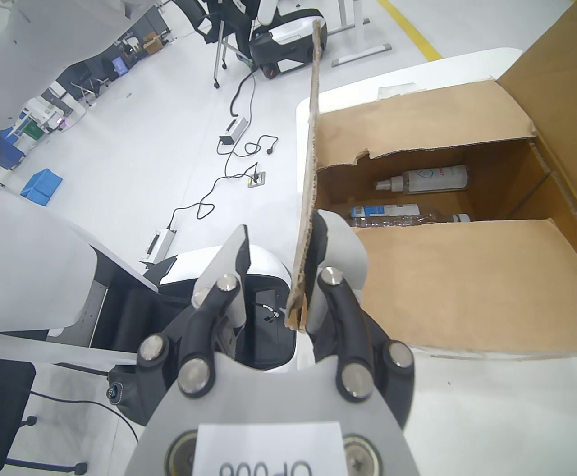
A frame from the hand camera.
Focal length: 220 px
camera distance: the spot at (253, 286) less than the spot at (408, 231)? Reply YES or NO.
NO
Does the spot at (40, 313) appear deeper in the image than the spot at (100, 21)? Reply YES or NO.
YES
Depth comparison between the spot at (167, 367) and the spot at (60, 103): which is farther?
spot at (60, 103)
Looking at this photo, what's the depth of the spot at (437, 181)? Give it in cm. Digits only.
32.2
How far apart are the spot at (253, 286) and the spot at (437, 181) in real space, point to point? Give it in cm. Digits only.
59.0
